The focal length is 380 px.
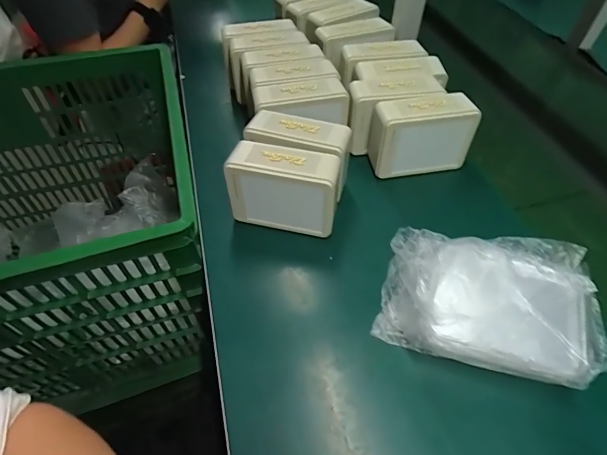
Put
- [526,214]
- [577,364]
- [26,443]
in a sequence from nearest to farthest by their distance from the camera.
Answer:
[26,443], [577,364], [526,214]

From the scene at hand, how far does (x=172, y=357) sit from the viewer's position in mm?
715

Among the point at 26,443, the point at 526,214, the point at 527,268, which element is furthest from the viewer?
the point at 526,214

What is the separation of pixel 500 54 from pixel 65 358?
5.104 ft

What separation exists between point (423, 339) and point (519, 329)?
0.295 ft

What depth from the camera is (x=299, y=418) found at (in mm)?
553

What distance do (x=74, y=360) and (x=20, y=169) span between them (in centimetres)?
47.2

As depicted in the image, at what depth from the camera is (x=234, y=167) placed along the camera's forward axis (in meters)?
0.455

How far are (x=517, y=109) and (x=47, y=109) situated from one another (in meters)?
1.033

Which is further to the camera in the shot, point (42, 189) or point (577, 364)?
point (42, 189)

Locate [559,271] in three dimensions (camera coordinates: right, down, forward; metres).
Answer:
(0.263, 0.046, 0.386)

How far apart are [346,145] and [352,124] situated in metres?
0.069

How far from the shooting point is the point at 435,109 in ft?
1.664

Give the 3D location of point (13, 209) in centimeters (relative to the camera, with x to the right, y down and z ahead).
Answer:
(-68.1, -4.2, 88.0)

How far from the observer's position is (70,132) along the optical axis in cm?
81.0

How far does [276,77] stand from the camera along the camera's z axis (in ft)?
1.841

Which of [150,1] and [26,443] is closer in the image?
[26,443]

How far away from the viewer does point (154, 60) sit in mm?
724

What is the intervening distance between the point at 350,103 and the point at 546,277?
1.067 feet

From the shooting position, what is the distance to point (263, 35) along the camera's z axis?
2.113ft

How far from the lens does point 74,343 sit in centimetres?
57.8

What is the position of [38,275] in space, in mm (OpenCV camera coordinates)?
(-295, 53, 416)
